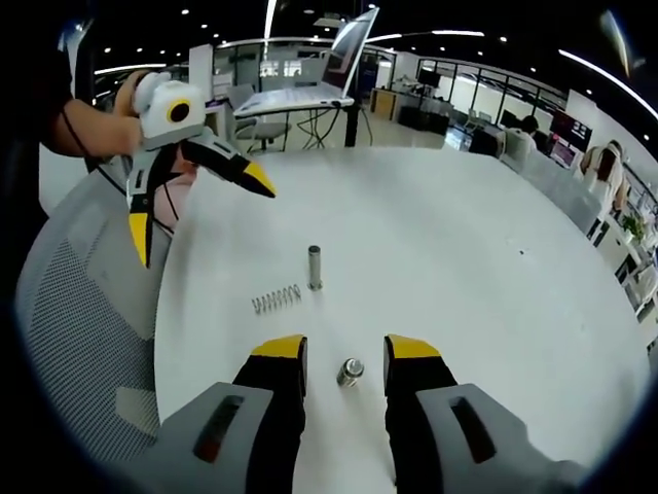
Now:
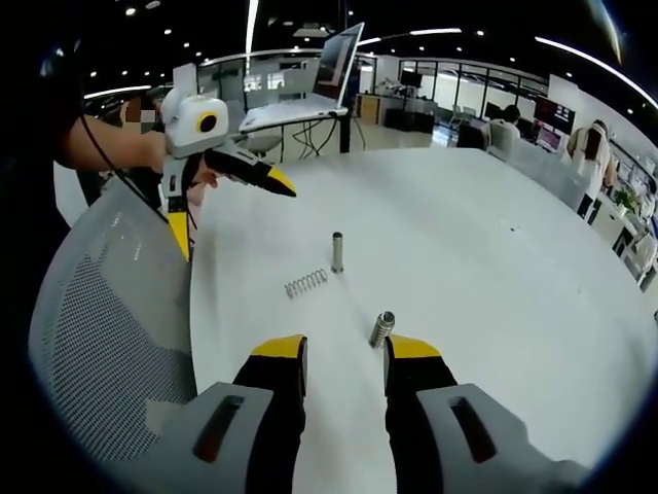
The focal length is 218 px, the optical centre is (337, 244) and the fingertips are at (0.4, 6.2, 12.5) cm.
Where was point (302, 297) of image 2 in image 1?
[270, 314]
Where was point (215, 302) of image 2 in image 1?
[183, 306]
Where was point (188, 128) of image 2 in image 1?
[158, 117]
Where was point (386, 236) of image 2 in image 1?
[378, 248]
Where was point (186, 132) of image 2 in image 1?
[156, 121]
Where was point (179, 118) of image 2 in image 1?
[151, 106]
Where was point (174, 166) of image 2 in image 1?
[143, 159]
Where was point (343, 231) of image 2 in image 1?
[325, 240]
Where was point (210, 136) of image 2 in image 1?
[182, 126]
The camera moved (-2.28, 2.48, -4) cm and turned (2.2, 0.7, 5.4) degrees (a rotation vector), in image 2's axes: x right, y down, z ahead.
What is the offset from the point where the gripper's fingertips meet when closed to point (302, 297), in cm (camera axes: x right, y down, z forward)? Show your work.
Same point in image 1: (270, 314)
Lens distortion: too large to triangulate
Depth by eye ≈ 24.8 cm
Right of the camera ≈ -4.1 cm
Down from the camera ≈ 6.3 cm
From the fingertips = (right, down, depth) − fingertips = (-4.1, 6.3, 24.8) − (0.4, 6.2, 12.5) = (-4.5, 0.1, 12.3) cm
Is that point where the fingertips would close? no
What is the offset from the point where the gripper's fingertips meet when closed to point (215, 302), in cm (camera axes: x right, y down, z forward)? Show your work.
Same point in image 1: (183, 306)
Lens distortion: too large to triangulate
Depth by eye ≈ 23.5 cm
Right of the camera ≈ -15.3 cm
Down from the camera ≈ 7.2 cm
From the fingertips = (right, down, depth) − fingertips = (-15.3, 7.2, 23.5) − (0.4, 6.2, 12.5) = (-15.7, 1.0, 11.0) cm
Is that point where the fingertips would close? no
